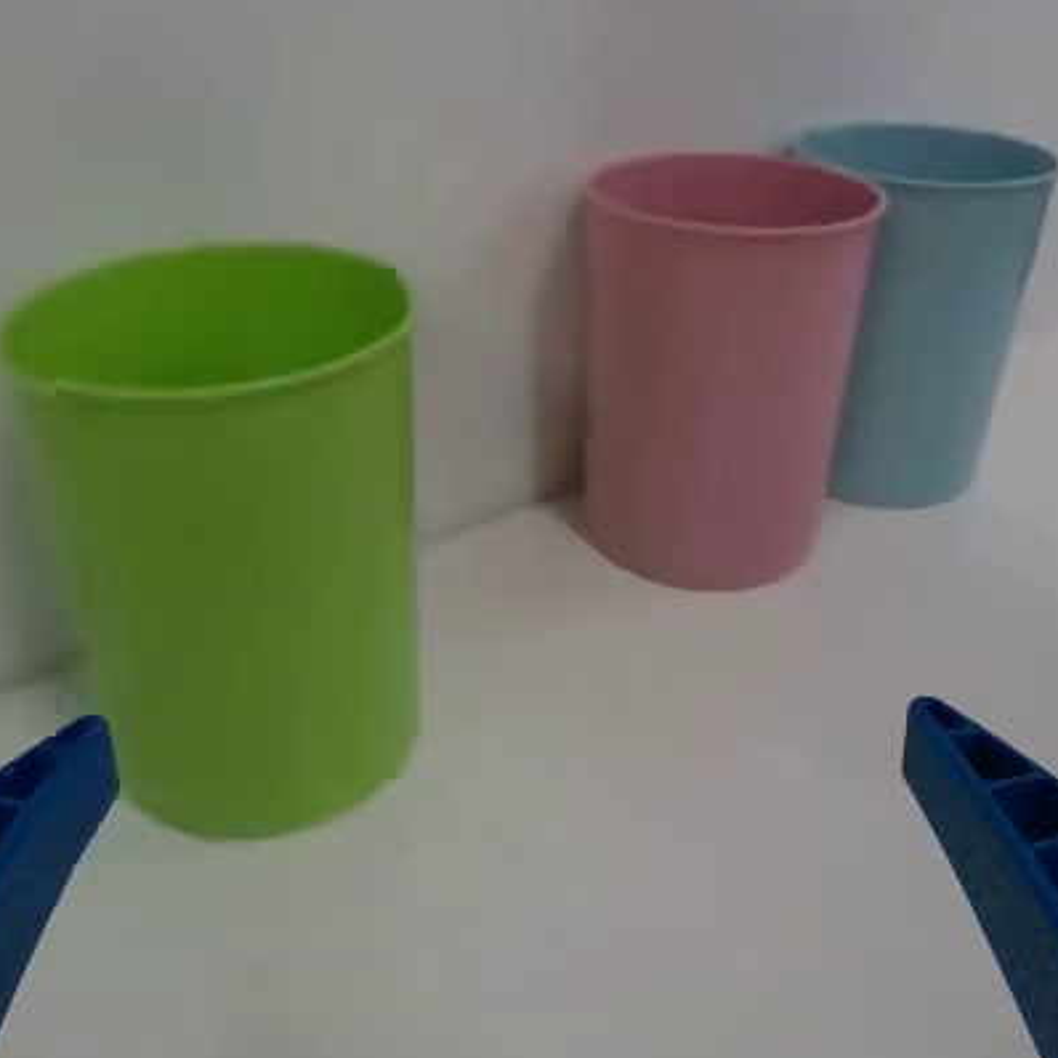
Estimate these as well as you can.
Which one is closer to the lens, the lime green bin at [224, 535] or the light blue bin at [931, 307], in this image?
lime green bin
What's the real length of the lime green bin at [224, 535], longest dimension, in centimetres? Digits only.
26.2
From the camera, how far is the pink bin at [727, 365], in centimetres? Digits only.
54.9
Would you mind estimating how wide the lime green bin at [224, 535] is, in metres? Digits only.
0.143
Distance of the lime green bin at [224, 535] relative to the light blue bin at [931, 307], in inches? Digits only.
17.5
